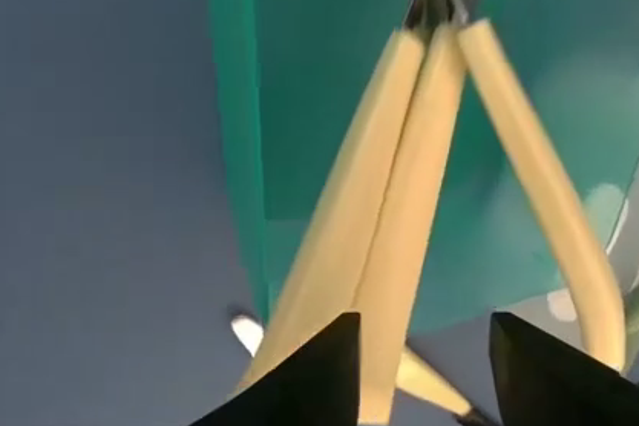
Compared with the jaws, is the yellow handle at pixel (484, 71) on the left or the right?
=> The answer is right.
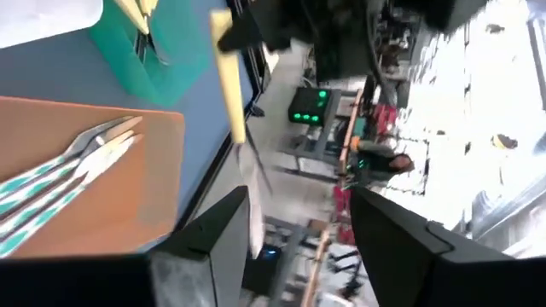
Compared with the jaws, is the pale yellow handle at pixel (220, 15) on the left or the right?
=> The answer is left.
